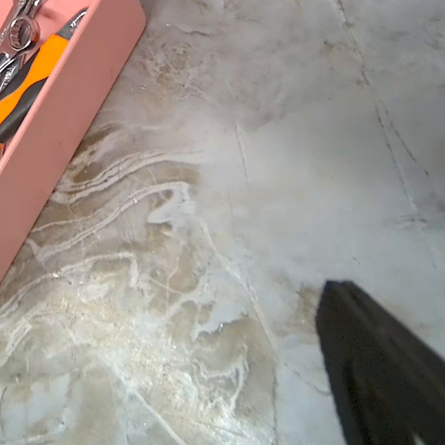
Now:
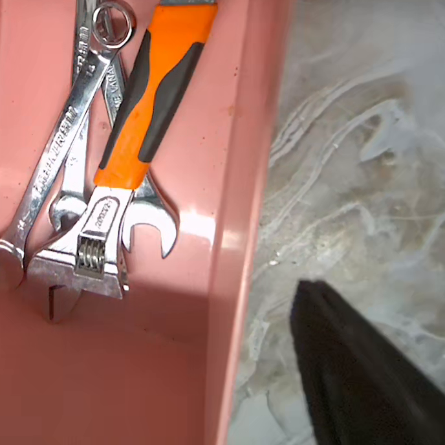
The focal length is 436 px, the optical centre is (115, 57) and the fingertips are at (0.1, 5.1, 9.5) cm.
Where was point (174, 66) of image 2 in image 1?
[43, 78]
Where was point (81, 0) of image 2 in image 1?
[14, 10]
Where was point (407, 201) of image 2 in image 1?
[166, 270]
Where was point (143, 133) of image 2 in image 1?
[3, 118]
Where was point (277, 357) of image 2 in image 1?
[25, 360]
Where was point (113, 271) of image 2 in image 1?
out of view
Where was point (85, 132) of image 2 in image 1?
out of view
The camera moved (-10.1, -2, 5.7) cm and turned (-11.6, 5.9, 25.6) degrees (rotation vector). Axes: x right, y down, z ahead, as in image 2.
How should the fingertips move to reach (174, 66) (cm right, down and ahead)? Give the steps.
Same point in image 1: (43, 78)
Lens distortion: small
Without the rotation = (43, 78) rotated by (11.6, -5.9, -25.6) degrees = (-6, 32)
Parallax in x = -6 - 174 = -180 px
Pixels from centre = -6 - 115 = -121 px
Depth = (focal length × move right - pixels from centre × move ahead) / parallax = (436 × (-10.1) - (-121) × 5.7) / (-180) = (-4403.6 - (-689.7)) / (-180) = -3713.9 / (-180) = 20.6 cm
Right of the camera = (x - centre x) × depth / focal length = (174 - 115) × 20.6 / 436 = 2.8 cm
Down from the camera = (y - centre y) × depth / focal length = (66 - 57) × 20.6 / 436 = 0.4 cm
From the fingertips = (right, down, depth) - fingertips = (2.8, 0.4, 20.6) - (0.1, 5.1, 9.5) = (2.7, -4.7, 11.1) cm
Between the fingers? no
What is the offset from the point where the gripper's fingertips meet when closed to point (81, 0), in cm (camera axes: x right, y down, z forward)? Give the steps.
Same point in image 1: (14, 10)
Lens distortion: small
Without the rotation = (14, 10) rotated by (11.6, -5.9, -25.6) degrees = (-69, -20)
Parallax in x = -69 - 81 = -150 px
Pixels from centre = -69 - 115 = -184 px
Depth = (focal length × move right - pixels from centre × move ahead) / parallax = (436 × (-10.1) - (-184) × 5.7) / (-150) = (-4403.6 - (-1048.8)) / (-150) = -3354.8 / (-150) = 22.4 cm
Right of the camera ≈ -1.7 cm
Down from the camera ≈ -2.7 cm
From the fingertips = (right, down, depth) - fingertips = (-1.7, -2.7, 22.4) - (0.1, 5.1, 9.5) = (-1.8, -7.8, 12.9) cm
Between the fingers? no
